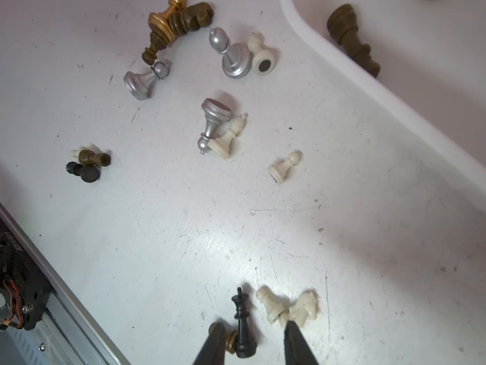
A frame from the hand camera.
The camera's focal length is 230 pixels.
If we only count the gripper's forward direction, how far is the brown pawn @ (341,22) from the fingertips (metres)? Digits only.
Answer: 0.123
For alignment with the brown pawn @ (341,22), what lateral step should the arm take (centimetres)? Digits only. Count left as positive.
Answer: -5.5
